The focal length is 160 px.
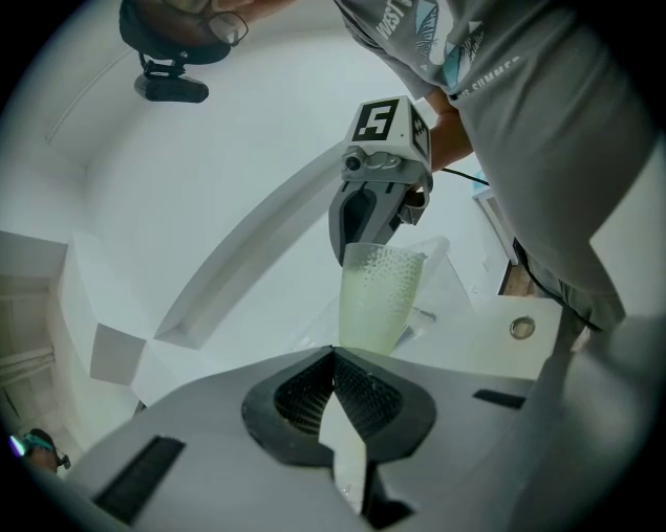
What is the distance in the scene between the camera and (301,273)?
66.3 cm

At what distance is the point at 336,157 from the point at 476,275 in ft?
3.39

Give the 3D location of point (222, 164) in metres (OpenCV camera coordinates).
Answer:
(-0.422, -0.389, 0.474)

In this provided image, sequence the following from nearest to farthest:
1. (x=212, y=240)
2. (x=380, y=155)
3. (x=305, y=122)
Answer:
(x=380, y=155) < (x=212, y=240) < (x=305, y=122)

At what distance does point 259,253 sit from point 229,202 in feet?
0.80

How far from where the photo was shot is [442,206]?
0.78 meters

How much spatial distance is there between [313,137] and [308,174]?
17.2cm

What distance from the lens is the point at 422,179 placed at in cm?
14.3

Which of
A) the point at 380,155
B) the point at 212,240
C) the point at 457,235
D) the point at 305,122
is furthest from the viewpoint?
the point at 457,235

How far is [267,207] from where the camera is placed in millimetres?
511

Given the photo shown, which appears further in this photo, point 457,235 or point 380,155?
point 457,235

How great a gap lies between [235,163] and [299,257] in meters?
0.46

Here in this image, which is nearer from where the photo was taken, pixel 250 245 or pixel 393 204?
pixel 393 204

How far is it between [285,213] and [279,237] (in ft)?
0.37

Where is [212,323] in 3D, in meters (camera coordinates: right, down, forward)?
(-0.544, 0.258, 0.591)

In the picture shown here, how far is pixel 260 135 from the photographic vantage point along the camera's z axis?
0.51 metres

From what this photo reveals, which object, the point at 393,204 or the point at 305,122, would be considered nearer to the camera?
the point at 393,204

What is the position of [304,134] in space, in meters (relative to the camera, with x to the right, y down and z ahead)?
(-0.116, -0.542, 0.536)

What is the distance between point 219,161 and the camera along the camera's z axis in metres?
0.47

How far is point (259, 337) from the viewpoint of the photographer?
619mm

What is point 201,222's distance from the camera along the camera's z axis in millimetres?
459

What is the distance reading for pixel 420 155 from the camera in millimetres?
129

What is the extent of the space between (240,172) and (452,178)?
3.958ft
